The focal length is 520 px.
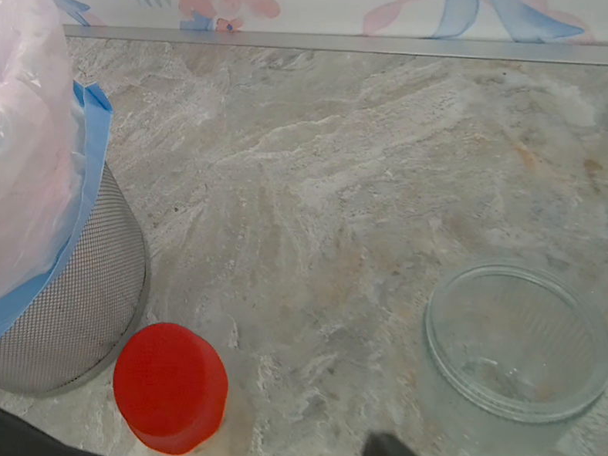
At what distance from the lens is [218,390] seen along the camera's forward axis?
33.7 cm

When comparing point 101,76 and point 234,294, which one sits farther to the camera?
point 101,76

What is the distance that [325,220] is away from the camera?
0.52 metres

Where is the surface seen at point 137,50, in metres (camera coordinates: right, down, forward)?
(-0.221, -0.226, 0.667)

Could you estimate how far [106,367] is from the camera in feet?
1.51

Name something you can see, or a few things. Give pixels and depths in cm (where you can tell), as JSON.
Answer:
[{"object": "lidless clear jar", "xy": [518, 343]}, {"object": "red-lidded jar", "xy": [171, 384], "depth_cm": 32.5}]

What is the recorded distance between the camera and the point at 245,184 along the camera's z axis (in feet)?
1.78

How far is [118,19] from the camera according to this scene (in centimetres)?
70.1

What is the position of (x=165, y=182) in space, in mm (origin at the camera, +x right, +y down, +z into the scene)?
(-149, -45, 555)

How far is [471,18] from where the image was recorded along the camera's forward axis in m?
0.60

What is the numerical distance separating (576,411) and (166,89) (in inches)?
18.93

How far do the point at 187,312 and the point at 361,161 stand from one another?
8.47 inches

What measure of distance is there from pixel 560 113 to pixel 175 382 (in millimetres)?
409

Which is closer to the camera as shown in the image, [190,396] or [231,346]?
[190,396]

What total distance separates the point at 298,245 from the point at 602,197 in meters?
0.23

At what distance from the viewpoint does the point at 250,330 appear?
0.47 metres

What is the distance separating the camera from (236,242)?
51.3 centimetres

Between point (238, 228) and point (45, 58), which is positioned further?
point (238, 228)
